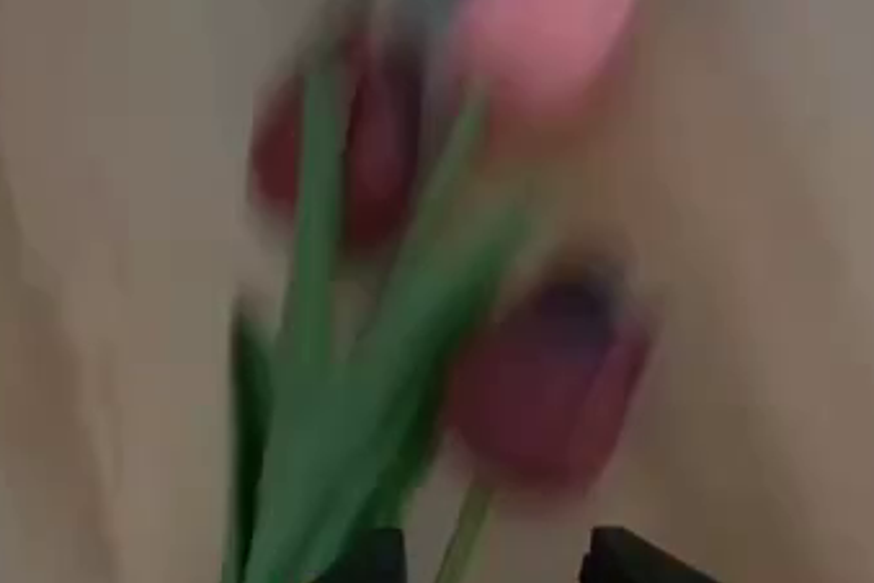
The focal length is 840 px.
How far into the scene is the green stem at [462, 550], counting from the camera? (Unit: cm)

17.3 cm.

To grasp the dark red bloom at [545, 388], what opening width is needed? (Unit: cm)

3.9 cm.

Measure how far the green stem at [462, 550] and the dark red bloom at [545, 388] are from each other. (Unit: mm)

44 mm.

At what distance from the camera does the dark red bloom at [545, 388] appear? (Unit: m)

0.147 m.

